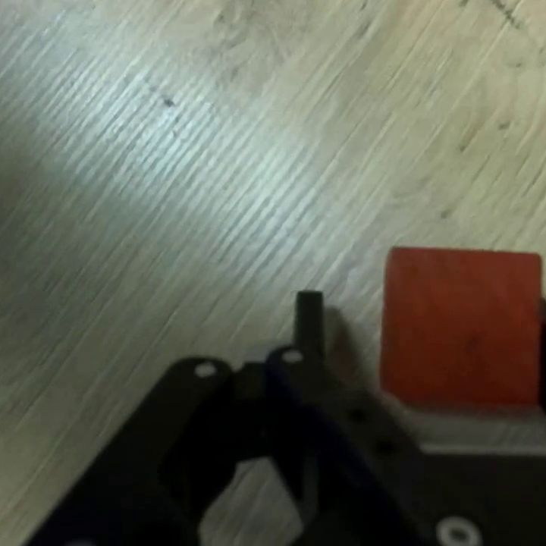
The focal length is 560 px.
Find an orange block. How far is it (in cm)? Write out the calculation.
Pixel: (462, 294)
Edge pixels: (382, 327), (540, 333)
Span in pixels = sqrt((540 - 382)^2 + (333 - 327)^2) = 158 px
Physical span: about 4.0 cm
Distance = focal length * physical span / span in pixels = 560 * 4.0 / 158 = 14.2 cm
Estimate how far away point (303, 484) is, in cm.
10.9
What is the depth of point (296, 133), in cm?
20.3
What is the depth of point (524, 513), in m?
0.084
